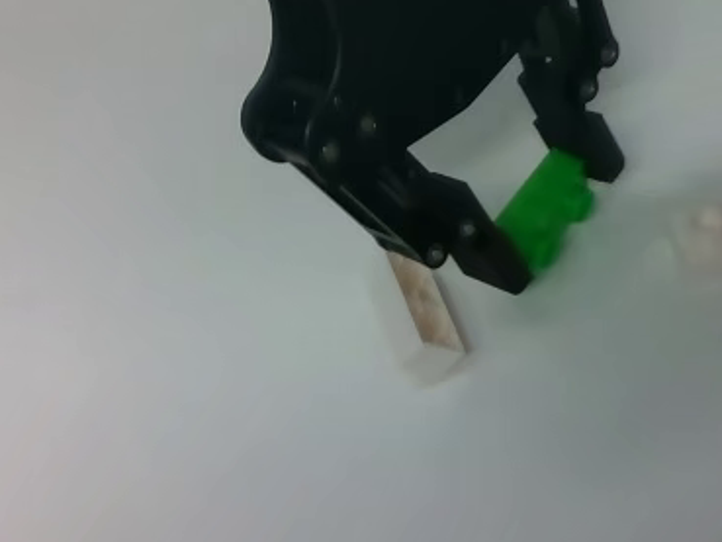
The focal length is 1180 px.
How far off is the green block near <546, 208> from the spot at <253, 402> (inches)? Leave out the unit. 3.5
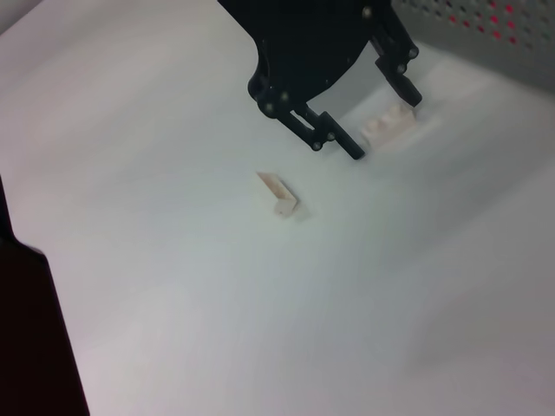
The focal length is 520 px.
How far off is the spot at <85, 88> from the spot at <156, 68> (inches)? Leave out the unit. 3.6
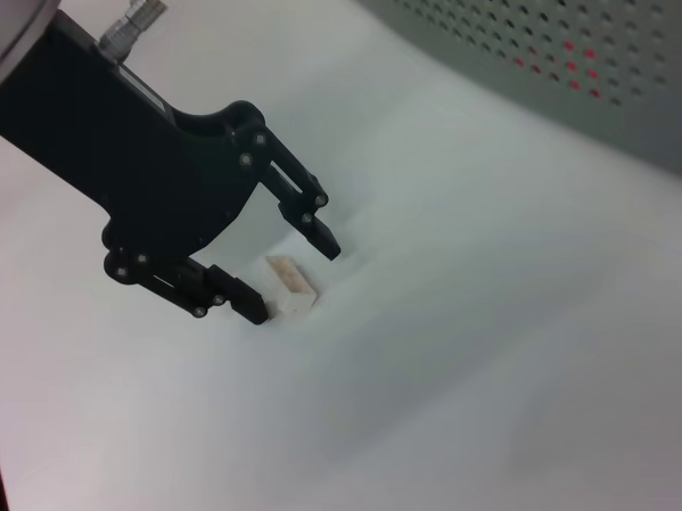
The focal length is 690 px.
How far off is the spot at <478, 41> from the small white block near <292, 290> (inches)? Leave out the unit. 5.7
